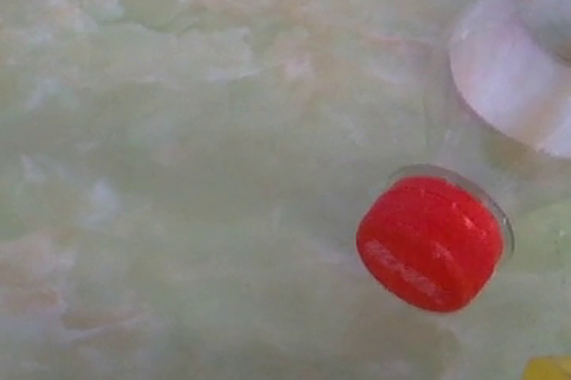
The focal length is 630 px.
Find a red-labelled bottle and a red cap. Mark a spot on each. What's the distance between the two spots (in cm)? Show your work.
Red-labelled bottle: at (566, 69), depth ~ 16.0 cm
Red cap: at (429, 239), depth ~ 13.6 cm
Gap across the image ~ 6.0 cm
Depth gap = 16.0 - 13.6 = 2.4 cm
Total distance = sqrt(gap across the image**2 + depth gap**2) = sqrt(6.0**2 + 2.4**2) = 6.5 cm
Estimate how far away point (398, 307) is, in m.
0.172
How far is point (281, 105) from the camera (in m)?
0.226
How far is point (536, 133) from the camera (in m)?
0.165
